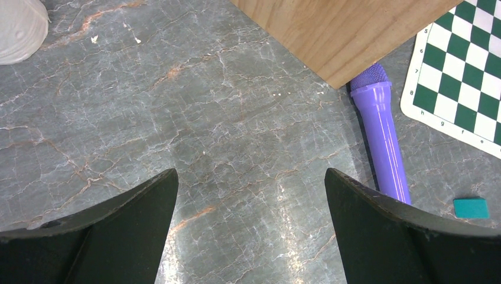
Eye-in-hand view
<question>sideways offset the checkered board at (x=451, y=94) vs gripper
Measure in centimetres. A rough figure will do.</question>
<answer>right 30cm</answer>
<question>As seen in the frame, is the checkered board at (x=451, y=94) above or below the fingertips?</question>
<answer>above</answer>
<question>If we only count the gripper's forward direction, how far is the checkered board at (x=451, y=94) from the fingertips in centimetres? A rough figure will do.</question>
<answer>approx. 22cm</answer>
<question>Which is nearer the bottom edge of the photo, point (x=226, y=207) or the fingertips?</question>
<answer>point (x=226, y=207)</answer>
